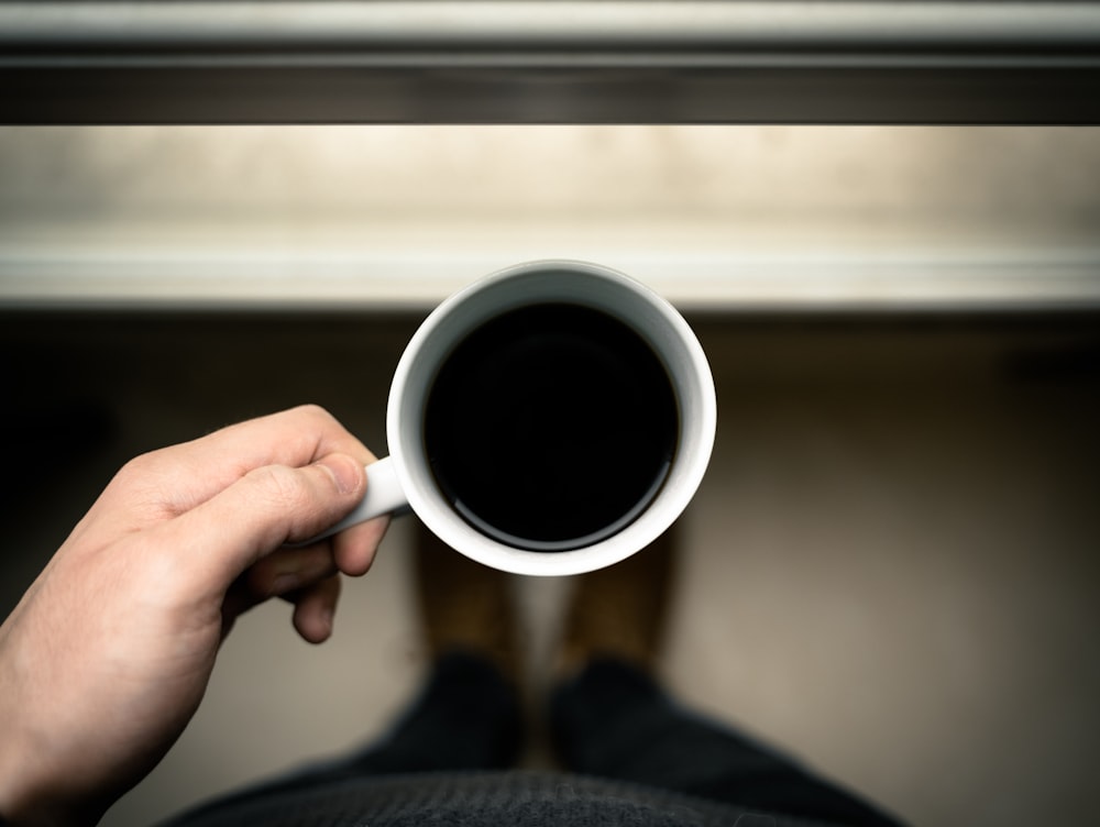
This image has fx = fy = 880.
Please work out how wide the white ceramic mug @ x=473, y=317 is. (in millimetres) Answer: 82 millimetres
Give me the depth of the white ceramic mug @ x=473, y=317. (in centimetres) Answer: 24.5 centimetres
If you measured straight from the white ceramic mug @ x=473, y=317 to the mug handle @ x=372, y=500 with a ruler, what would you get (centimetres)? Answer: 5.7 centimetres
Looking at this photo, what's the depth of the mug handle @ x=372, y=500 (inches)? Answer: 9.3 inches
